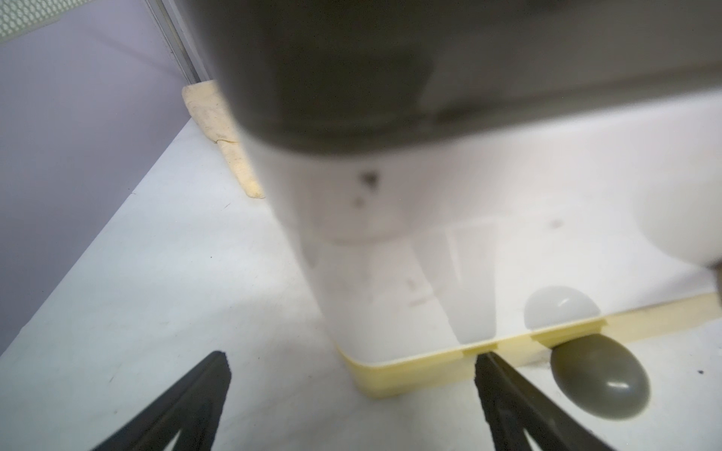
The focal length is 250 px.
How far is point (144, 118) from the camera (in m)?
0.291
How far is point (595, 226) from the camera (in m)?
0.060
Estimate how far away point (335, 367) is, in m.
0.142
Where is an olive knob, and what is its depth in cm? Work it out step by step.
Location: (599, 379)
Edge pixels: (573, 402), (627, 349)
Apparent size = √((627 - 573)² + (402 - 349)²) = 76 px
True size ≈ 2.7 cm
Distance = focal length × true size / apparent size = 250 × 2.7 / 76 = 8.9 cm
